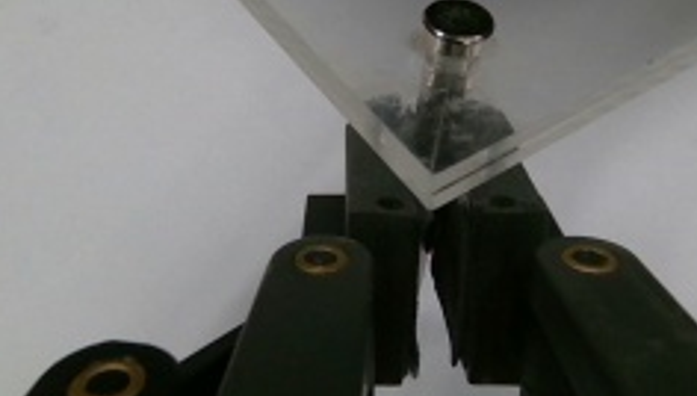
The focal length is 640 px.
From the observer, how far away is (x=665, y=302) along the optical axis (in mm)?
66

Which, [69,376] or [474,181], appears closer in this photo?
[69,376]

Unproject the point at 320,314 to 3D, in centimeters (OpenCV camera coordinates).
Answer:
(-0.3, 1.2, 6.7)

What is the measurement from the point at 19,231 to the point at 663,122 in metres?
0.16

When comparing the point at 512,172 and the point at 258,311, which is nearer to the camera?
the point at 258,311

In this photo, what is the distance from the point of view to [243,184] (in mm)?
156

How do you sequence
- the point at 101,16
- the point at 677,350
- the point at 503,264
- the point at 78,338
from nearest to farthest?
the point at 677,350
the point at 503,264
the point at 78,338
the point at 101,16

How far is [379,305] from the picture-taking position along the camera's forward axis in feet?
0.28

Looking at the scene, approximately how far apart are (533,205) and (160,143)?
11.0cm

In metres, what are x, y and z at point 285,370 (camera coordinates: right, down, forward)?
(-0.006, 0.016, 0.060)

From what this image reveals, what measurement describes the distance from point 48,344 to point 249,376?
9.9 centimetres

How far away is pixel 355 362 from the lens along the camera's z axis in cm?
6.0

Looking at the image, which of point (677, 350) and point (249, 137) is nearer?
point (677, 350)

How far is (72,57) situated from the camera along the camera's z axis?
0.600 feet

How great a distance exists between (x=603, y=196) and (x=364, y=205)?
8.3cm

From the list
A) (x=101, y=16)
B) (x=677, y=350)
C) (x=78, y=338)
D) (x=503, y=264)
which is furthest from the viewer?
(x=101, y=16)

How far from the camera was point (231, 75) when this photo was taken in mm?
174

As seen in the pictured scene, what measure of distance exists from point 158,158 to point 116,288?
0.04 meters

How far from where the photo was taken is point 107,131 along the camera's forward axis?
0.17m

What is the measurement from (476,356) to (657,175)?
0.09m

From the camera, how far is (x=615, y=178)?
147 millimetres

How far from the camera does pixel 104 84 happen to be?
0.18 m

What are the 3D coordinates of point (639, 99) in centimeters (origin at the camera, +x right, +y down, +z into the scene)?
(7.4, -2.5, 15.8)
